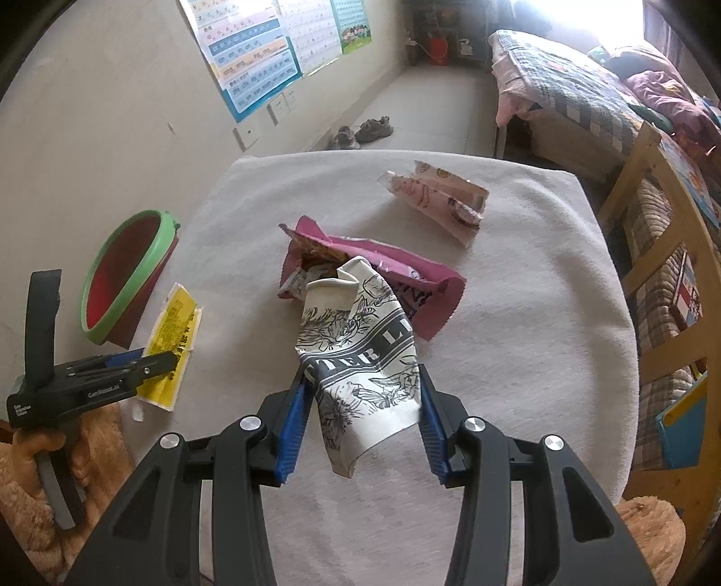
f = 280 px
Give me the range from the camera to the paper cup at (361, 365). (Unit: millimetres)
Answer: 106 millimetres
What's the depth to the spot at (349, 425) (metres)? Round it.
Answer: 0.09 metres
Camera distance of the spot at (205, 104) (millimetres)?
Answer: 510 millimetres
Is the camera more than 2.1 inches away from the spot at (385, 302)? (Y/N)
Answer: Y
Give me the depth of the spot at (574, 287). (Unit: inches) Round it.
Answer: 8 inches
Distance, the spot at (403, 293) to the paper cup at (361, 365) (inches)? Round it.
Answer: 4 inches
